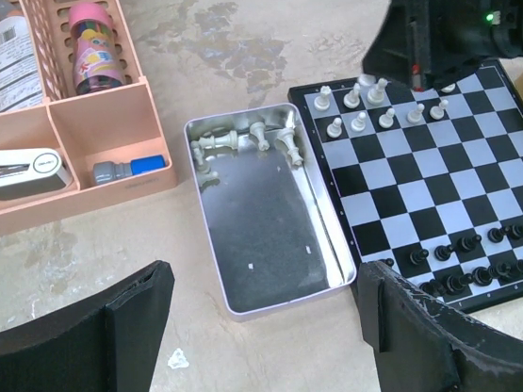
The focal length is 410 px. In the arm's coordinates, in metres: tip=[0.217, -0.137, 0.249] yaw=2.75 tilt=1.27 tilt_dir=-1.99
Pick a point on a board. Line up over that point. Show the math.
Board: at (433, 181)
Where the gripper would land: (254, 341)
Offset right in the picture ~ 0.184 m
Offset up in the picture ~ 0.163 m
Picture right, in the arm's axes = (cos(yaw), sin(yaw)) = (cos(2.75), sin(2.75)) = (-0.924, 0.382)
Picture up, in the arm's axes = (-sin(yaw), cos(yaw)) = (-0.382, -0.924)
Move = offset right * picture right + offset up * picture up = 0.184 * (-0.924, 0.382) + 0.163 * (-0.382, -0.924) = (-0.232, -0.080) m
Goal = tip + move = (0.217, -0.137) + (-0.232, -0.080) = (-0.015, -0.217) m
Length of the move = sqrt((-0.232)**2 + (-0.080)**2) = 0.245 m
Lined up before the move (within 0.02 m)? 0.245 >= 0.02, so no
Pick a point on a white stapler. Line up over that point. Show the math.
White stapler: at (31, 173)
Where the gripper would land: (254, 341)
Offset right in the picture ~ -0.196 m
Offset up in the picture ~ 0.126 m
Picture right, in the arm's axes = (cos(yaw), sin(yaw)) = (cos(2.75), sin(2.75)) = (-0.924, 0.382)
Picture up, in the arm's axes = (-sin(yaw), cos(yaw)) = (-0.382, -0.924)
Move = offset right * picture right + offset up * picture up = -0.196 * (-0.924, 0.382) + 0.126 * (-0.382, -0.924) = (0.133, -0.191) m
Goal = tip + move = (0.217, -0.137) + (0.133, -0.191) = (0.350, -0.328) m
Length of the move = sqrt(0.133**2 + (-0.191)**2) = 0.233 m
Lined up before the move (within 0.02 m)? 0.233 >= 0.02, so no
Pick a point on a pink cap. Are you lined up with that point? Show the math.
Pink cap: at (84, 11)
Where the gripper would land: (254, 341)
Offset right in the picture ~ -0.195 m
Offset up in the picture ~ 0.324 m
Picture right, in the arm's axes = (cos(yaw), sin(yaw)) = (cos(2.75), sin(2.75)) = (-0.924, 0.382)
Picture up, in the arm's axes = (-sin(yaw), cos(yaw)) = (-0.382, -0.924)
Move = offset right * picture right + offset up * picture up = -0.195 * (-0.924, 0.382) + 0.324 * (-0.382, -0.924) = (0.056, -0.374) m
Goal = tip + move = (0.217, -0.137) + (0.056, -0.374) = (0.273, -0.511) m
Length of the move = sqrt(0.056**2 + (-0.374)**2) = 0.378 m
Lined up (within 0.02 m)? 0.378 >= 0.02, so no
